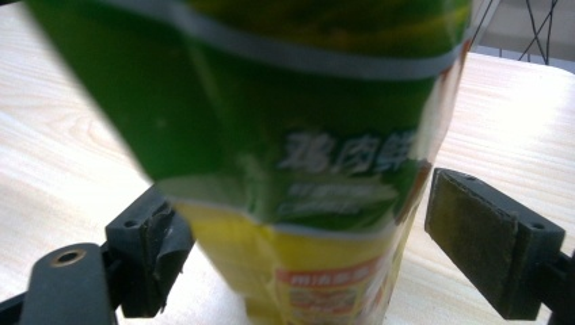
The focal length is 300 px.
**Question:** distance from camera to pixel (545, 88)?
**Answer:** Around 12.7 inches.

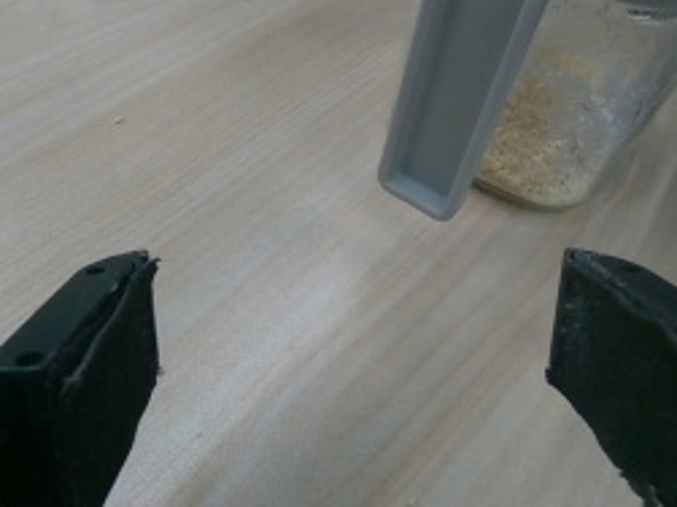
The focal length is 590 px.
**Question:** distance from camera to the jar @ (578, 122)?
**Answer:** Around 6.0 inches.

